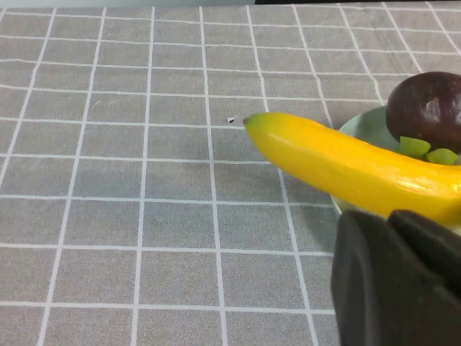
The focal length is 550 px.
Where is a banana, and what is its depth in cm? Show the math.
Pixel: (338, 169)
Edge pixels: (345, 200), (363, 141)
Size in pixels = sqrt((363 - 345)^2 + (200 - 141)^2) = 62 px
True size ≈ 3.8 cm
Distance = focal length * true size / size in pixels = 550 * 3.8 / 62 = 33.7 cm
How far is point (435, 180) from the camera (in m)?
0.33
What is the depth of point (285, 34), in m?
0.53
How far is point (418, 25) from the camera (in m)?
0.56
